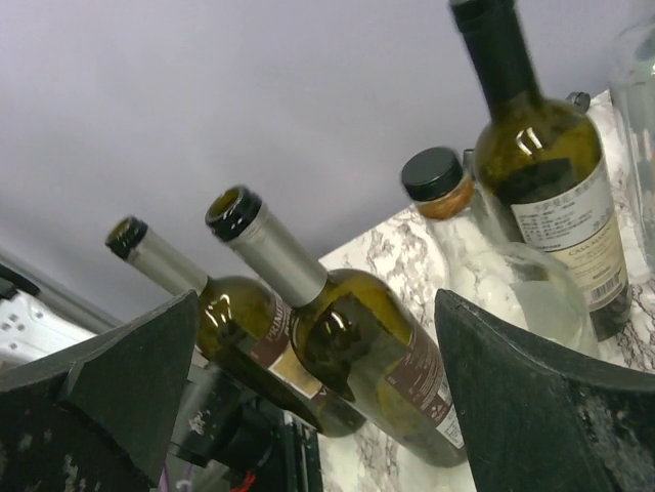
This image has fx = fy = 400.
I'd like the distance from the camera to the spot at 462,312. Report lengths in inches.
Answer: 4.6 in
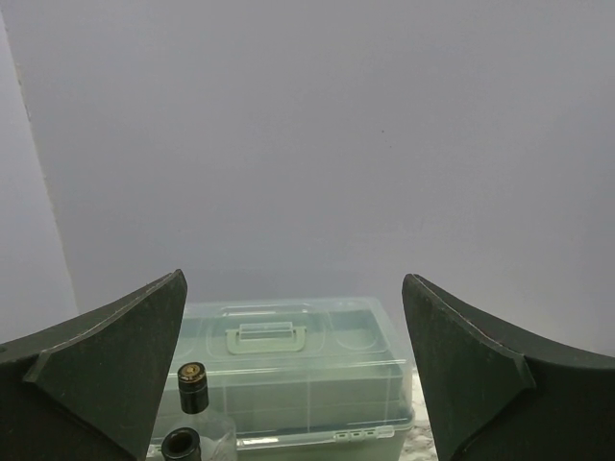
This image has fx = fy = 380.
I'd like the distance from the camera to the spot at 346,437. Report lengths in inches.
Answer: 20.0 in
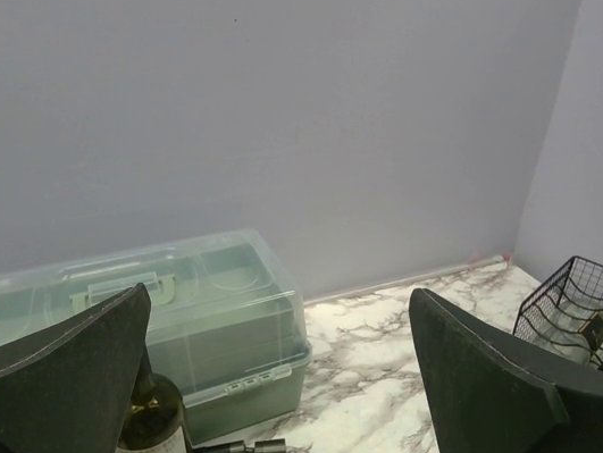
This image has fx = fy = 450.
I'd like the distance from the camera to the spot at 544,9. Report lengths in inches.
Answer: 30.7 in
